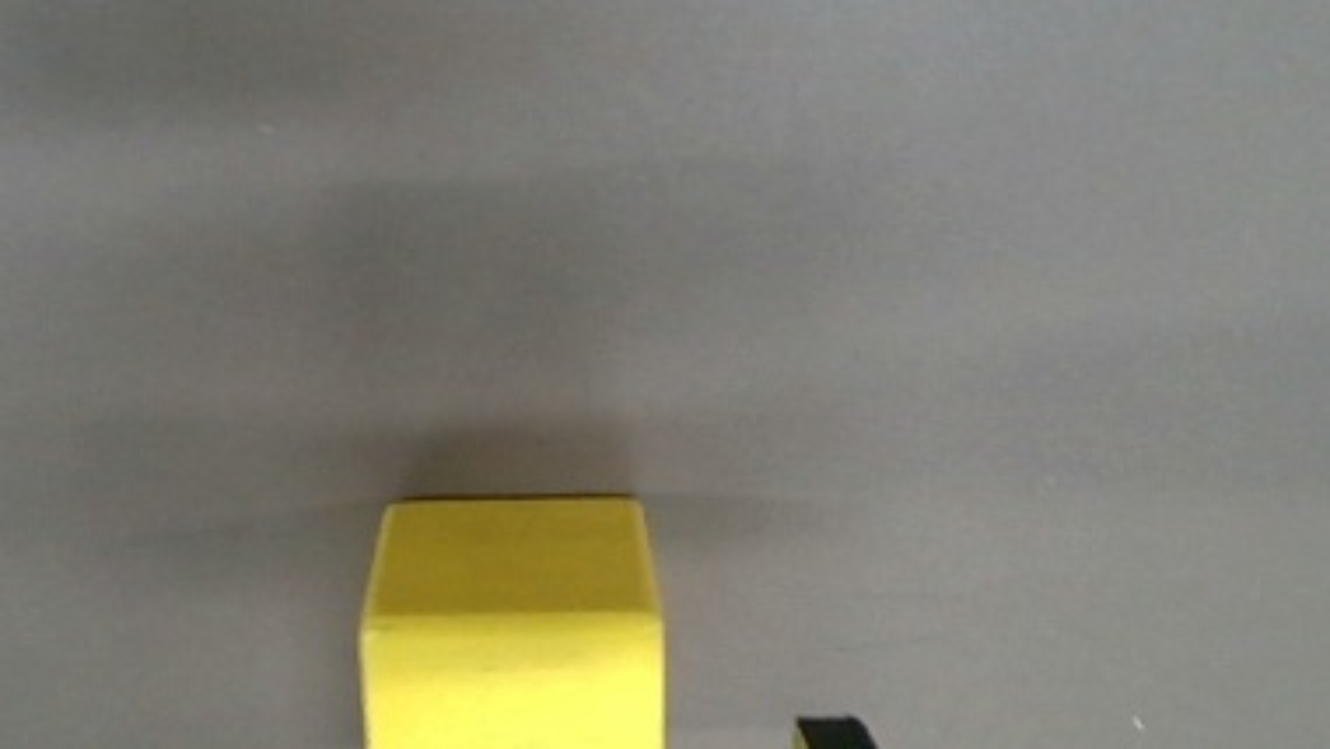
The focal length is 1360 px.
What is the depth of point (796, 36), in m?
0.242
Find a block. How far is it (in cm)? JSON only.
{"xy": [519, 687], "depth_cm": 22.5}
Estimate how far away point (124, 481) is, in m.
0.268
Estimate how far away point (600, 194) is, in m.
0.251
